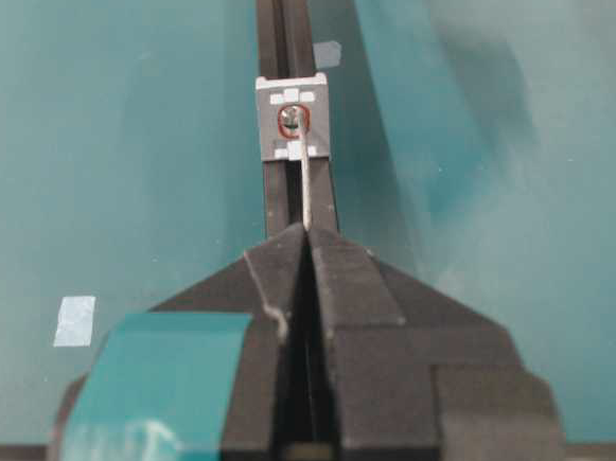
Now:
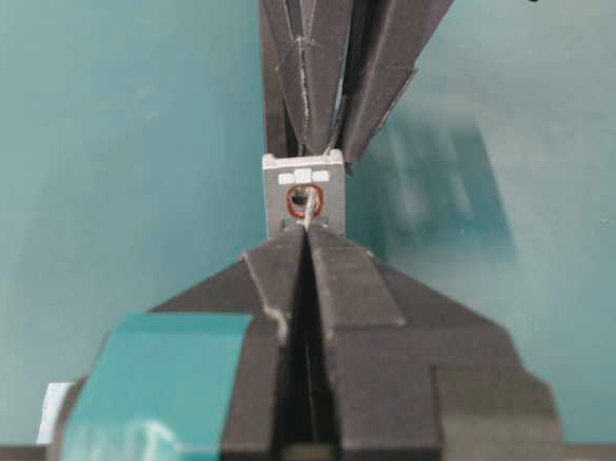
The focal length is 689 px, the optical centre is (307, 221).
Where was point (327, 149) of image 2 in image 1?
[313, 73]
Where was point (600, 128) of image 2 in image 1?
[572, 83]
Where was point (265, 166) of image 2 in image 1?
[258, 87]
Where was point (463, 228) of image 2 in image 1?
[443, 167]
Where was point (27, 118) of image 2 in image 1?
[40, 74]
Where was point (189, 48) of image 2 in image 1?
[190, 13]
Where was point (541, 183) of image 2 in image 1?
[515, 130]
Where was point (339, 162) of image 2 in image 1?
[324, 82]
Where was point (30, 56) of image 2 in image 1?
[42, 21]
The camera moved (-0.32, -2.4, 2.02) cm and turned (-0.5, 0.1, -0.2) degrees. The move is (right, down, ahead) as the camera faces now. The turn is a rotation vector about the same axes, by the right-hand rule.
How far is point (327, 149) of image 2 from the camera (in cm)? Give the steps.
Same point in image 1: (313, 73)
Lens distortion: small
With the camera's turn undone = (313, 73) rotated by (0.5, -0.1, 0.2) degrees = (312, 67)
Disparity in y = 67 - 149 = -82 px
Pixels from centre = 67 - 221 = -154 px
Depth = (focal length · move down - pixels from centre · move ahead) / disparity = (689 · (-2.4) - (-154) · 2.02) / (-82) = (-1653.6 - (-311.08)) / (-82) = -1342.52 / (-82) = 16.4 cm
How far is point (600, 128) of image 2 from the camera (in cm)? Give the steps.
Same point in image 1: (572, 83)
Lens distortion: small
With the camera's turn undone = (572, 83) rotated by (0.5, -0.1, 0.2) degrees = (572, 78)
Disparity in y = 78 - 128 = -50 px
Pixels from centre = 78 - 221 = -143 px
Depth = (focal length · move down - pixels from centre · move ahead) / disparity = (689 · (-2.4) - (-143) · 2.02) / (-50) = (-1653.6 - (-288.86)) / (-50) = -1364.74 / (-50) = 27.3 cm
